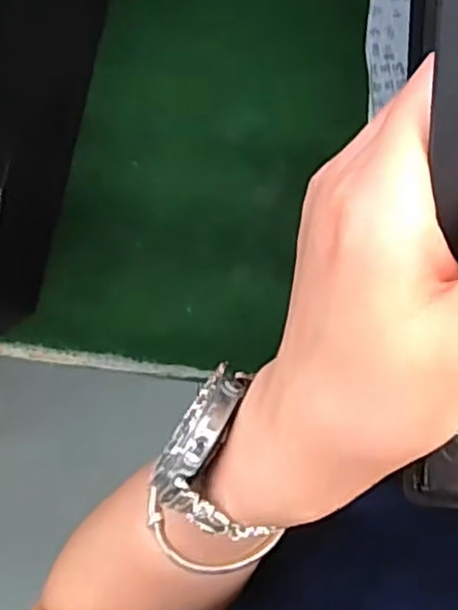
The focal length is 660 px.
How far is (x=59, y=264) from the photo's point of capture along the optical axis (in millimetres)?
430

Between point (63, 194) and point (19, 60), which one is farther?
point (63, 194)

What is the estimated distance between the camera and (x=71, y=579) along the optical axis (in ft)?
1.106

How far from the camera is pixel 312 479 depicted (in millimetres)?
208

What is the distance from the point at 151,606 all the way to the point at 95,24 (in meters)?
0.317

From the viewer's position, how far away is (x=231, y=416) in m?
0.242

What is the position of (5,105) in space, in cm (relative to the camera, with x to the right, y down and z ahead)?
(-11.3, -10.4, 34.9)

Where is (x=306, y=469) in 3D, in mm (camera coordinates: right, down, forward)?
(24, 47, 206)

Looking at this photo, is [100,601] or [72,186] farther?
[72,186]

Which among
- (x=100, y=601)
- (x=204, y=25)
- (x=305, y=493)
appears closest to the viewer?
(x=305, y=493)

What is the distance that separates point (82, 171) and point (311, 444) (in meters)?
0.281

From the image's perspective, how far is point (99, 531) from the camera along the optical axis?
13.03 inches

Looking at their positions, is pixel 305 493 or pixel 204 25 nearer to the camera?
pixel 305 493

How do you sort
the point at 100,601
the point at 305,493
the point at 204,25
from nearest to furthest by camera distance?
the point at 305,493 → the point at 100,601 → the point at 204,25

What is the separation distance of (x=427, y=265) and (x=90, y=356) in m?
0.295

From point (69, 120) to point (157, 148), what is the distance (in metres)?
0.054

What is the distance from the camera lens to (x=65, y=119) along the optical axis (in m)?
0.410

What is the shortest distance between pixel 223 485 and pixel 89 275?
0.720ft

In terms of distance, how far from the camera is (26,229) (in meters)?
0.401

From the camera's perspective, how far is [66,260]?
42.8 cm

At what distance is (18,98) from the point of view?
0.358m

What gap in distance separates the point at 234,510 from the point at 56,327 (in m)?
0.227

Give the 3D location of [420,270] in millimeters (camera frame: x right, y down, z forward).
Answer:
(47, -8, 160)
